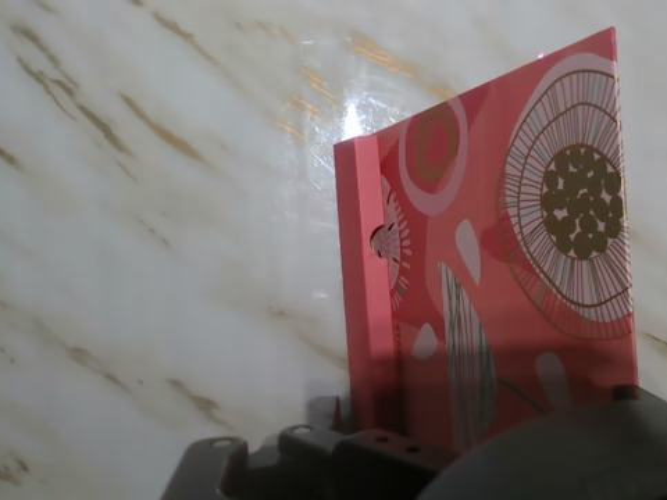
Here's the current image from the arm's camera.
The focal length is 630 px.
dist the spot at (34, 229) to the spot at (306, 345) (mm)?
~199 mm.
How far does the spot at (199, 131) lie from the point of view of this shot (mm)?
~429 mm.
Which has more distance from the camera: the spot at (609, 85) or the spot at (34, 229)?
The spot at (34, 229).
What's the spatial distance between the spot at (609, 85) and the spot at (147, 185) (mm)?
~308 mm.
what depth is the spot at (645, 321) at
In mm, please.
~416 mm.
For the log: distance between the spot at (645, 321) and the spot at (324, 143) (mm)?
~248 mm.
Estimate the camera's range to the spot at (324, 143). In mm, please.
~425 mm.
